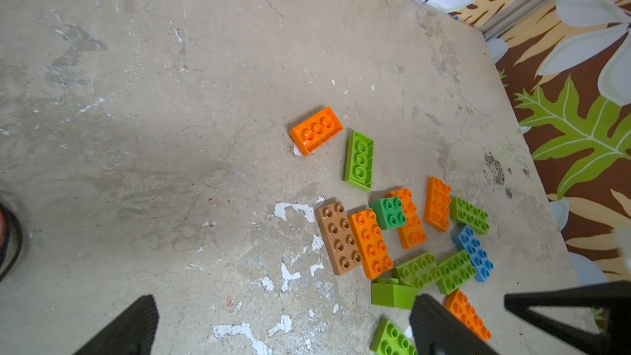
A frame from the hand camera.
How far ahead, along the approach direction, is the orange brick at pixel (373, 248) from the gripper fingers?
(A) 8.2 centimetres
(B) 4.5 centimetres
(C) 14.7 centimetres
C
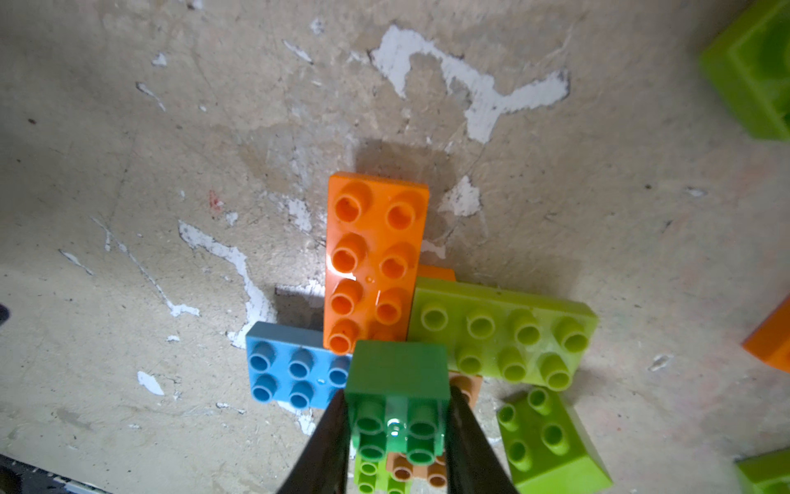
How far ahead, along the approach direction, is the orange brick at pixel (377, 208) from the gripper fingers? (in centimetres)
2.0 centimetres
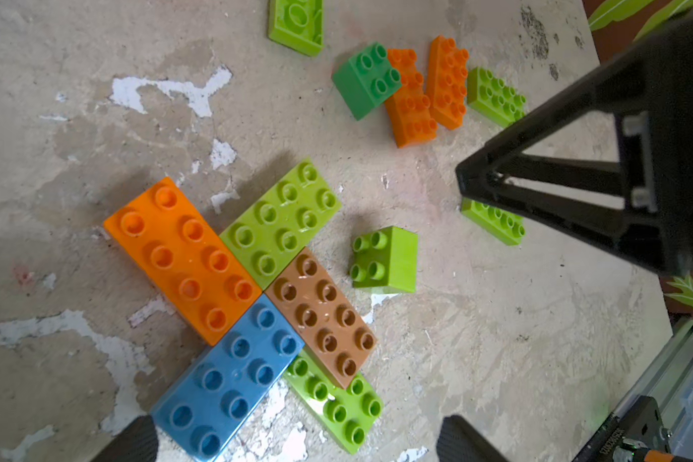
How far ahead, along the approach direction, is the lime green two-by-four brick at pixel (348, 410) from the gripper fingers?
(A) 1.7 centimetres
(B) 4.0 centimetres
(C) 6.1 centimetres
(D) 2.7 centimetres
C
